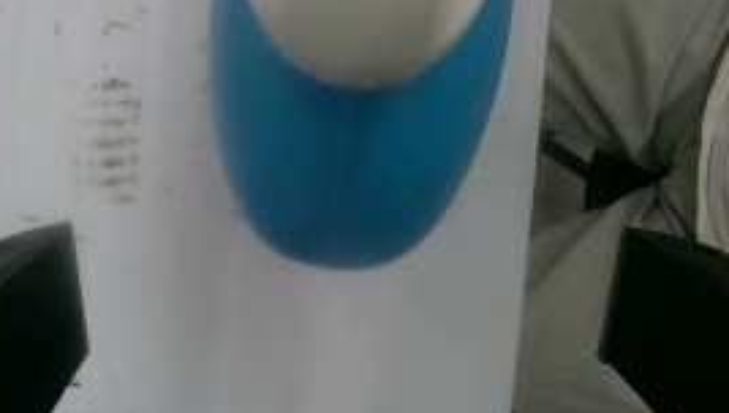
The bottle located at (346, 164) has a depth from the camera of 10.2 centimetres.
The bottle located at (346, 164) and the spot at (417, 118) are 1.4 centimetres apart.
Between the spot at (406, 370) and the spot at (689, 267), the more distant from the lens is the spot at (406, 370).
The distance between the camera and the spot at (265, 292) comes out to 33.5 centimetres.
